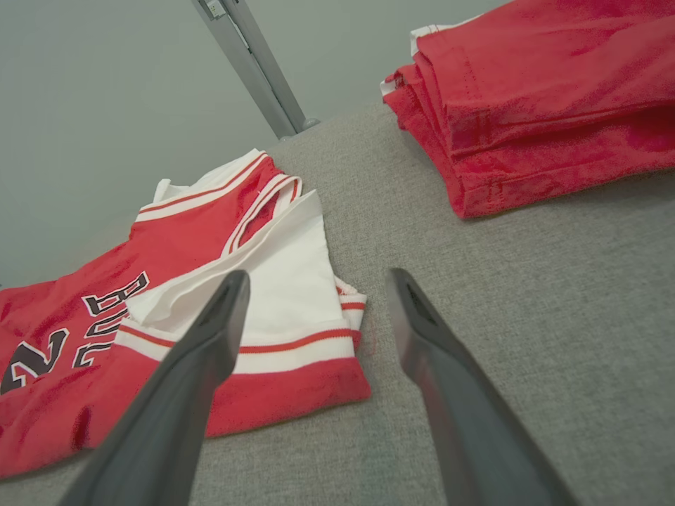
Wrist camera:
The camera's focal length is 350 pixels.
The picture puts the spot at <29, 448> at a depth of 181 millimetres.
A string stretched from the spot at <483, 123> to the spot at <226, 234> would measure 188 millimetres.
The spot at <252, 258> appears at a camera distance of 207 millimetres.
